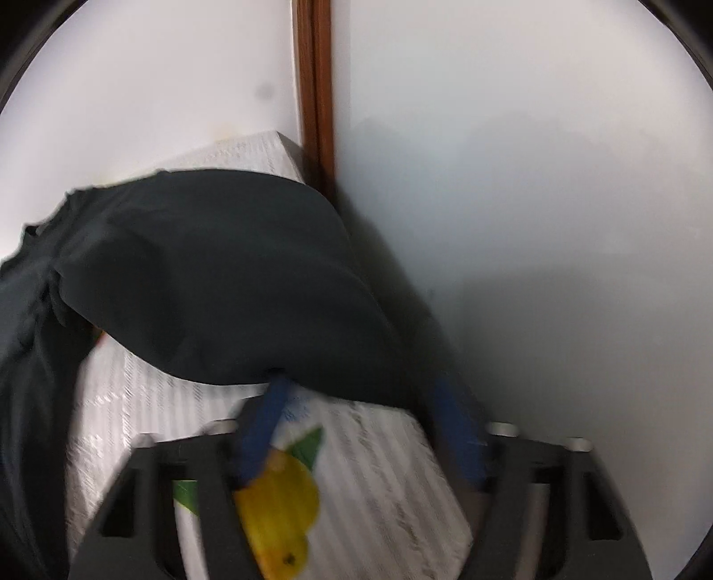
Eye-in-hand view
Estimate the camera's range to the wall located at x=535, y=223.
12.5 cm
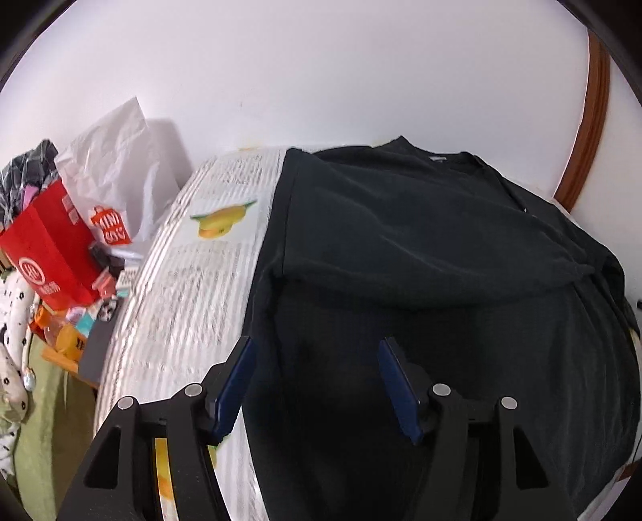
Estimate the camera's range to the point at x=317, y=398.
14.5 cm
